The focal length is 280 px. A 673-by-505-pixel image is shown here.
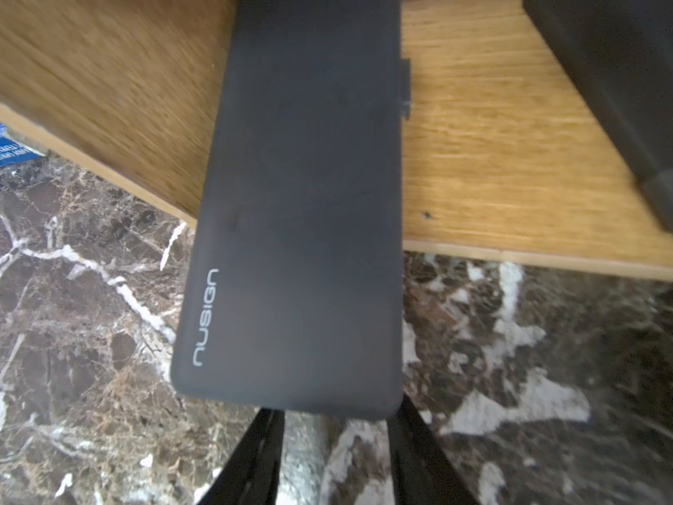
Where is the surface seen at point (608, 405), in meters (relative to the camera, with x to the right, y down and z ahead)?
(0.092, 0.049, 0.098)

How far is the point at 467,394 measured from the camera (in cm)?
10.7

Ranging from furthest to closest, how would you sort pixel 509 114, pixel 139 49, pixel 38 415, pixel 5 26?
pixel 38 415 > pixel 509 114 > pixel 139 49 > pixel 5 26

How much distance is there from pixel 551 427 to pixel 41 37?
180 millimetres

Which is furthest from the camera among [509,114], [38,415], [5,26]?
[38,415]

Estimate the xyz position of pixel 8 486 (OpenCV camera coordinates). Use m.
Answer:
(-0.165, 0.110, 0.137)

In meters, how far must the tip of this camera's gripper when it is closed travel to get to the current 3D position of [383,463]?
0.032

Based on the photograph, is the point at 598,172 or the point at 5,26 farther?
the point at 598,172

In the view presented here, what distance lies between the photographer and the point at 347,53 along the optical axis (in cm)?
9.6

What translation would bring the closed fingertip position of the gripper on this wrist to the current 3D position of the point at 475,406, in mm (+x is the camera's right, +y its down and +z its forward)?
(53, 2, 10)

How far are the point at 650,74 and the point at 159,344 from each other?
0.685ft

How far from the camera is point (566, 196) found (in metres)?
0.098

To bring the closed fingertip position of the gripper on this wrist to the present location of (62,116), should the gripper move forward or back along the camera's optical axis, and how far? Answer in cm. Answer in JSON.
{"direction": "back", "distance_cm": 2.5}

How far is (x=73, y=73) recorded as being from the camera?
0.071 meters

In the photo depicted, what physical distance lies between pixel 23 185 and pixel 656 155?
0.335 m

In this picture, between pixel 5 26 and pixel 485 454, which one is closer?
pixel 5 26

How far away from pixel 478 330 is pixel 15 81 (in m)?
0.151

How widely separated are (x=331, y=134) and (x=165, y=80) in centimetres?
6.2

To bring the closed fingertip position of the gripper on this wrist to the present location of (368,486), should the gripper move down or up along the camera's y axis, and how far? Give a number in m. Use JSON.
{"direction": "down", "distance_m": 0.031}

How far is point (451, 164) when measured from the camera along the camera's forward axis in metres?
0.109

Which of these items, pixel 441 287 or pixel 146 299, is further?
pixel 146 299

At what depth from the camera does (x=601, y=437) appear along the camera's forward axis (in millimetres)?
96

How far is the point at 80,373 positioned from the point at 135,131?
0.131m

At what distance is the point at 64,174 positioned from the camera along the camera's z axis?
188 millimetres

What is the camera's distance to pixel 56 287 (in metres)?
0.164

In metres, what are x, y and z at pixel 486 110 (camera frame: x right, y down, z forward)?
(0.058, -0.051, 0.111)

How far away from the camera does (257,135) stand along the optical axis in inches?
3.53
